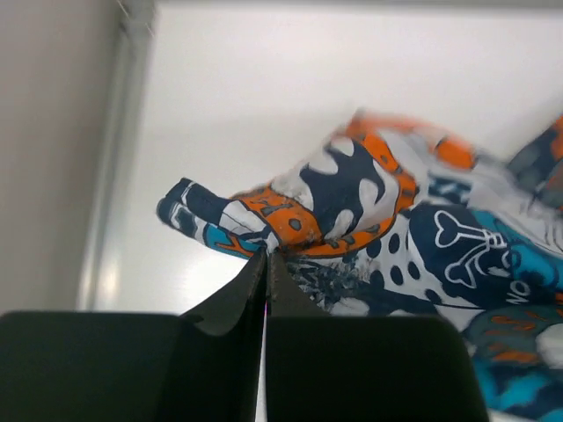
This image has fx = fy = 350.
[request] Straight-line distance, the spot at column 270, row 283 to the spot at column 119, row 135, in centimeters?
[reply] Straight line: 36.5 cm.
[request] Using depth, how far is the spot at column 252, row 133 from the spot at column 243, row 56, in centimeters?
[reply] About 10.0 cm apart.
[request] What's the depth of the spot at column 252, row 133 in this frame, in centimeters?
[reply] Depth: 39.0 cm.
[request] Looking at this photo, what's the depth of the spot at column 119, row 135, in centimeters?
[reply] Roughly 39.7 cm from the viewpoint.
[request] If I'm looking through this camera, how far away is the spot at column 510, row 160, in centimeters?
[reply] The camera is 37.3 cm from the spot at column 510, row 160.
